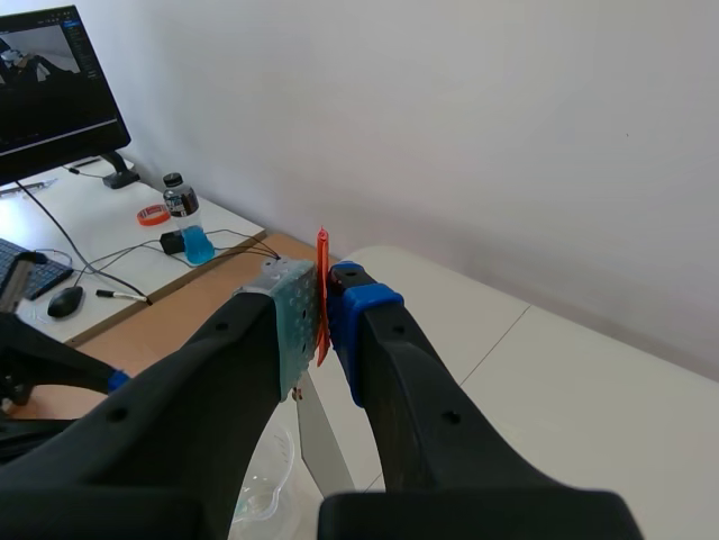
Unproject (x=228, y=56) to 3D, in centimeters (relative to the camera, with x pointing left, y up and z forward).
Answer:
(29.9, 45.7, 94.8)

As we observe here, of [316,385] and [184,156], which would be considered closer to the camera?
[316,385]

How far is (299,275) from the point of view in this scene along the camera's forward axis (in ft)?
0.377

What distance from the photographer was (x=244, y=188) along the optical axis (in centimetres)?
119.2

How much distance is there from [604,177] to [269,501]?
1.739 ft

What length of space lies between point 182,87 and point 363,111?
632 mm

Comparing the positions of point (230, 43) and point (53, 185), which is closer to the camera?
point (230, 43)

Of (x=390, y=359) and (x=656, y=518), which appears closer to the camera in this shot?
(x=390, y=359)

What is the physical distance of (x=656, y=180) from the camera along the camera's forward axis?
0.519 m

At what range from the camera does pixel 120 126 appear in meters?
1.290

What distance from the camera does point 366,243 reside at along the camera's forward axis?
96.2 cm

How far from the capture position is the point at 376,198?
0.865 meters

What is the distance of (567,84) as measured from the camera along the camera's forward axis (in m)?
0.532

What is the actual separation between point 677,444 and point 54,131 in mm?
1481

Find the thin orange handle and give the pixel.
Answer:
[321, 271]

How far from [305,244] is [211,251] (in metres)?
0.232

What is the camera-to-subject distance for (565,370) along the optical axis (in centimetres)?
48.1

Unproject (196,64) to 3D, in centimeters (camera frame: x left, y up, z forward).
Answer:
(40.8, 48.6, 104.4)
